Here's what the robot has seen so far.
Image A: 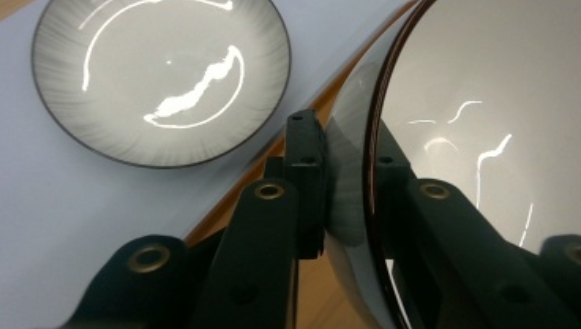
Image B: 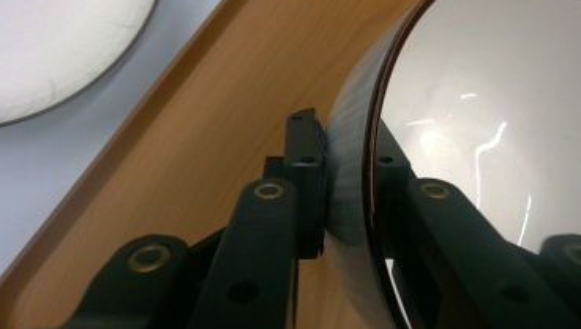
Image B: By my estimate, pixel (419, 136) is 0.143 m from the camera.
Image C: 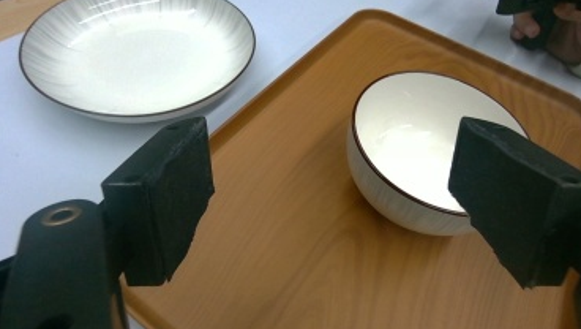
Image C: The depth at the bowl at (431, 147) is 0.256 m.
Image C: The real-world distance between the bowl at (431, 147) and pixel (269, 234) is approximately 0.138 m.
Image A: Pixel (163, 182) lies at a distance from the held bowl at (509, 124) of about 0.225 m.
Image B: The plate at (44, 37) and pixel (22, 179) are 0.076 m apart.
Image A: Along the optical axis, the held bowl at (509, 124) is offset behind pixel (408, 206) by 0.072 m.
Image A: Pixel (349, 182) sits 0.082 m from the camera.
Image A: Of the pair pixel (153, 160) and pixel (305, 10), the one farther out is pixel (305, 10).
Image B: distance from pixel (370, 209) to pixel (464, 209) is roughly 0.019 m
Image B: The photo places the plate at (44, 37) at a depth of 0.186 m.
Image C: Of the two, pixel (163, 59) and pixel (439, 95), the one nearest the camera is pixel (439, 95).
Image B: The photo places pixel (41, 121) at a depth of 0.185 m.
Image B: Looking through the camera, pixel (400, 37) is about 0.082 m away.
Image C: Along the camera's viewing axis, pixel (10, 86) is 0.286 m out.
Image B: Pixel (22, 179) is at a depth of 0.181 m.
